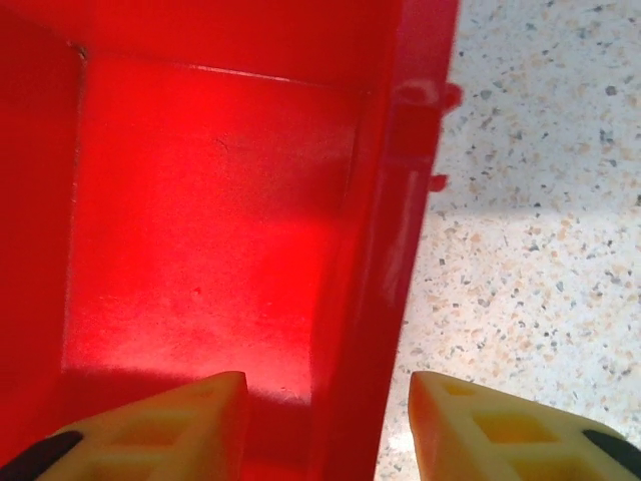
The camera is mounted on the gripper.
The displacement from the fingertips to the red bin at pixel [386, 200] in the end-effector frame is nine millimetres to the right, fifty-one millimetres up and nine millimetres back.
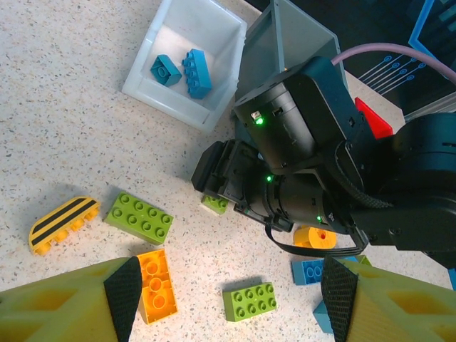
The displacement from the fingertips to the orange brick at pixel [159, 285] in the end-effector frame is seventy-one millimetres to the left, one hundred fifty-two millimetres down and one hundred twenty-two millimetres forward.
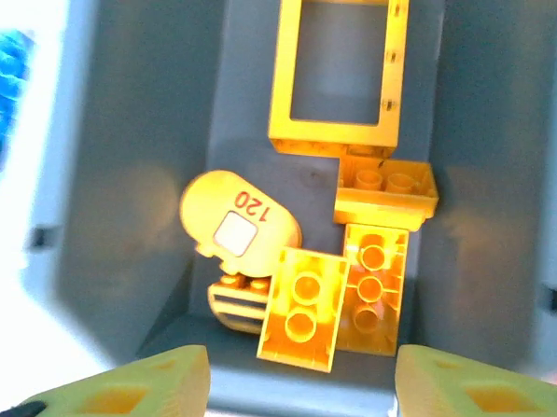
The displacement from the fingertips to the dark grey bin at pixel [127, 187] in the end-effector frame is sixty-four millimetres to the left, twenty-six millimetres up and fifty-nine millimetres forward.
